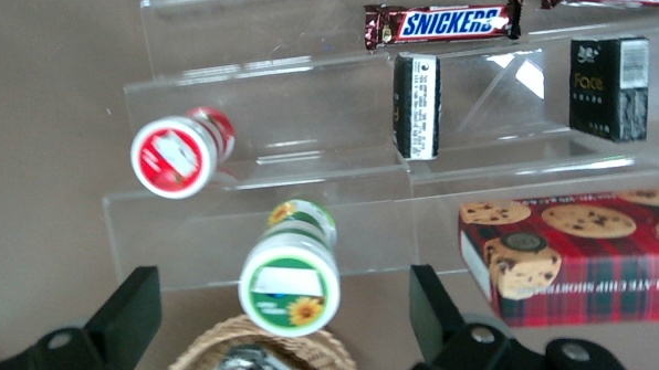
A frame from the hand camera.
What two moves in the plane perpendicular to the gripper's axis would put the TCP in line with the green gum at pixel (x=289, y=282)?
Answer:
Left: 0.004 meters / down: 0.042 meters.
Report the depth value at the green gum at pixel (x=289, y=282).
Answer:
0.230 meters.
